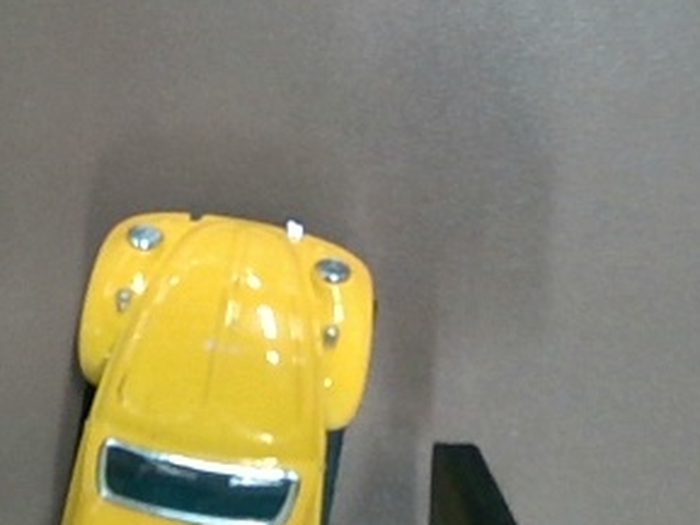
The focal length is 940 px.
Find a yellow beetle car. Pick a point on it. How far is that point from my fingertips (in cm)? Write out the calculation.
Where the fingertips would meet: pixel (191, 470), depth ≈ 16.4 cm
Yellow beetle car: pixel (202, 492), depth ≈ 13.1 cm
Forward = object depth - fingertip depth = 13.1 - 16.4 = -3.3 cm
Right of the fingertips ≈ 0.4 cm
Down from the fingertips ≈ -0.9 cm
Straight-line distance = sqrt(forward^2 + right^2 + down^2) = sqrt((-3.3)^2 + 0.4^2 + (-0.9)^2) = 3.4 cm
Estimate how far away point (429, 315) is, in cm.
16.0
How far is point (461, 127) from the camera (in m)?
0.160
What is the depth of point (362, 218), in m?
0.160
